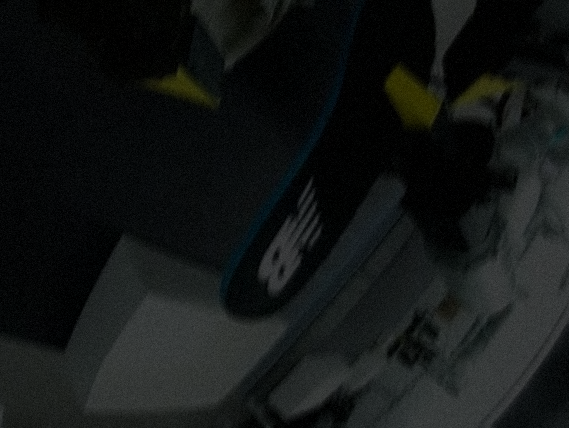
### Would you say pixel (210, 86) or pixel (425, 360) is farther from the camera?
pixel (425, 360)

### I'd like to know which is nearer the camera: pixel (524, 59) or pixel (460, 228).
pixel (524, 59)

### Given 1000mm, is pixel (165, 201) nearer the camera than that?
Yes

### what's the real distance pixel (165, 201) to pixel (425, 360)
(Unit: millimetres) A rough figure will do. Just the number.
1357

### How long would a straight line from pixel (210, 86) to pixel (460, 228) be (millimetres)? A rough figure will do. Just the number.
216

